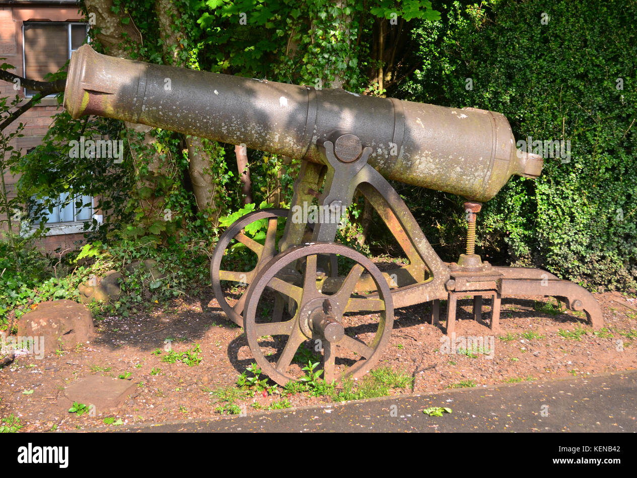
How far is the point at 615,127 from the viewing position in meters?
6.36

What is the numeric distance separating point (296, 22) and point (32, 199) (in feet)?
16.3

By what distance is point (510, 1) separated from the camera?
6709 millimetres

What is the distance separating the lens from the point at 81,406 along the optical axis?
4.23 m

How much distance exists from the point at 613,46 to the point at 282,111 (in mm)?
3840

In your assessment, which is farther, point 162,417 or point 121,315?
point 121,315

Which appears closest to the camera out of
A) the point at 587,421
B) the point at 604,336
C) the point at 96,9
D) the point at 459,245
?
the point at 587,421

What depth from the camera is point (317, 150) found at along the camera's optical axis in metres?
4.72

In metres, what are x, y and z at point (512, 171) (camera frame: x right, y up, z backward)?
(1.67, 0.58, -5.30)

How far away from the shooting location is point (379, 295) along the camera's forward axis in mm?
4683

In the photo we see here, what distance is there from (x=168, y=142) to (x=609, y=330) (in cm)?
505

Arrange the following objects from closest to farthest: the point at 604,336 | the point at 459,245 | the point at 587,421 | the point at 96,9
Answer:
1. the point at 587,421
2. the point at 604,336
3. the point at 96,9
4. the point at 459,245

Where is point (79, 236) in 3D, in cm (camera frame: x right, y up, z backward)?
(-516, 5, -1332)

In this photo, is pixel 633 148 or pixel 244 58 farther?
pixel 244 58

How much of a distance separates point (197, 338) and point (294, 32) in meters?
3.54

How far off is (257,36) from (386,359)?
4511mm

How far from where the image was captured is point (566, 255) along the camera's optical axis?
6.64 metres

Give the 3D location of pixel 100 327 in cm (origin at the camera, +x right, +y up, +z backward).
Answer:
(-204, -82, -577)

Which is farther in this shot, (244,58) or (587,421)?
(244,58)

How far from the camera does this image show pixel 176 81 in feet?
14.3

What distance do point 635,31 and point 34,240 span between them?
829 cm

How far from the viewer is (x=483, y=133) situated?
16.6ft

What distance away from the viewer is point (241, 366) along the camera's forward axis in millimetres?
4958
